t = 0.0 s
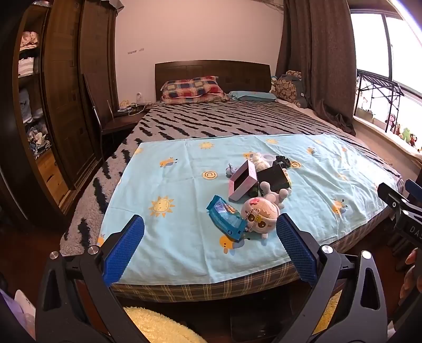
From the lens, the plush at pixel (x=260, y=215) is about 27 centimeters away.
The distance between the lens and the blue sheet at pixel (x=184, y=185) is 42 centimeters.
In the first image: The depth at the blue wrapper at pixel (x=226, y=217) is 29 centimeters.
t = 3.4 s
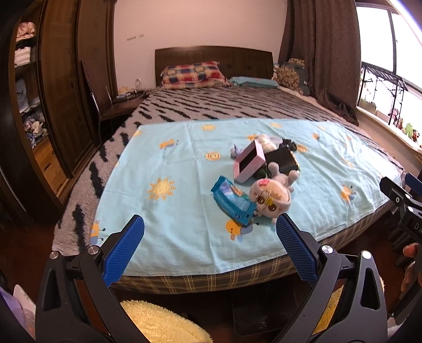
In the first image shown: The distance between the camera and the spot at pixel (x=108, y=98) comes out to 149 centimeters.
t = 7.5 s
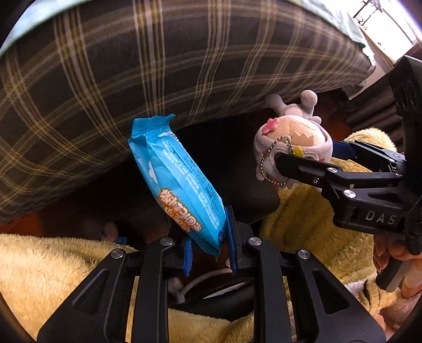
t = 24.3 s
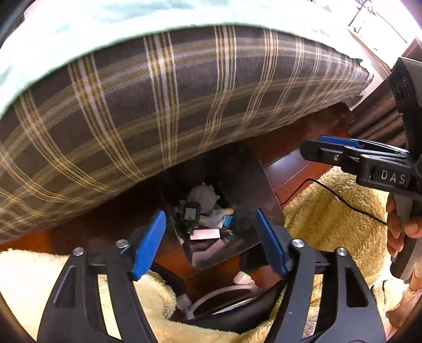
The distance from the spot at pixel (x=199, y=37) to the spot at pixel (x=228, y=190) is 41 centimeters.
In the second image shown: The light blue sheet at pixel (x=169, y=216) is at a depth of 28 centimeters.
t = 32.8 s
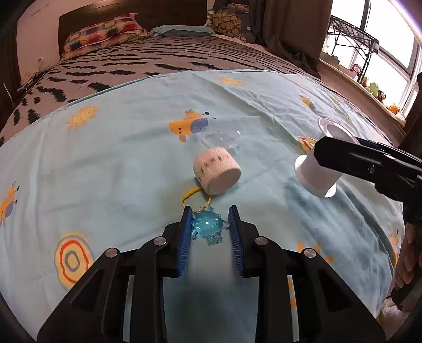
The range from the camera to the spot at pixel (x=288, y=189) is 14 centimeters.
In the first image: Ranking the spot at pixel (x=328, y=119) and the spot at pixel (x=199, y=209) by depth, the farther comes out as the spot at pixel (x=328, y=119).
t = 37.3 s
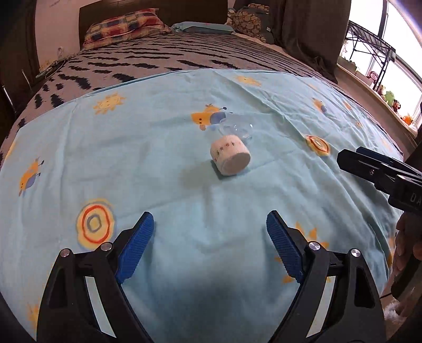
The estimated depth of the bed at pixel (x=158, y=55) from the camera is 43 centimeters.
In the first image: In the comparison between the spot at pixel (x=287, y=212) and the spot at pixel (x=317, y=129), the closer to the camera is the spot at pixel (x=287, y=212).
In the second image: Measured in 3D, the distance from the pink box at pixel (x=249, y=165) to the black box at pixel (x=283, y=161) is 10 centimeters.
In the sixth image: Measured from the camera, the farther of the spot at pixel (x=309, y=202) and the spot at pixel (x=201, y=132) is the spot at pixel (x=201, y=132).
